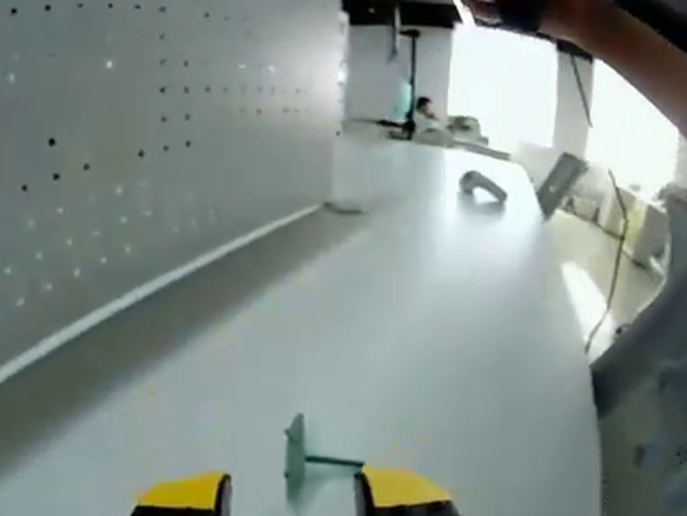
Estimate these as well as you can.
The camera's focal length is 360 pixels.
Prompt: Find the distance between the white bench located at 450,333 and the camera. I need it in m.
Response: The camera is 0.277 metres from the white bench located at 450,333.

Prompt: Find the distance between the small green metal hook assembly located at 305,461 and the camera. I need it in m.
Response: Roughly 0.155 metres.

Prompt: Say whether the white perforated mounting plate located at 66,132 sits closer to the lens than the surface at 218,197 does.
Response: yes

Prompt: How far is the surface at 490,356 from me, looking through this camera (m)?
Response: 0.252 metres, roughly.

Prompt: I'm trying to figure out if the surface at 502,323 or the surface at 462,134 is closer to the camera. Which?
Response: The closer one is the surface at 502,323.

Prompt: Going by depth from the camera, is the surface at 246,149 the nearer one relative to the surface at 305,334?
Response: no

